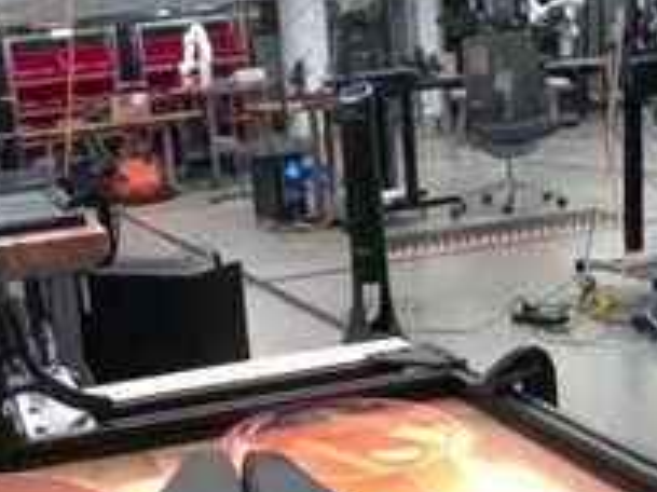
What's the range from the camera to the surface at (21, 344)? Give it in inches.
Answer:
~29.1 in
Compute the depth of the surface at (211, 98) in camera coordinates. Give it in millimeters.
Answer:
~5094 mm
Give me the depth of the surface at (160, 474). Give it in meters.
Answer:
~0.718 m
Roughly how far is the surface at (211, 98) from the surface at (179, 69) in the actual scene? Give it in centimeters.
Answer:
~21.4 cm
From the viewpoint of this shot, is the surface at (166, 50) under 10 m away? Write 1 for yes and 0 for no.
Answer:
1
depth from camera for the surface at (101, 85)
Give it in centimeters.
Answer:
~494.3 cm
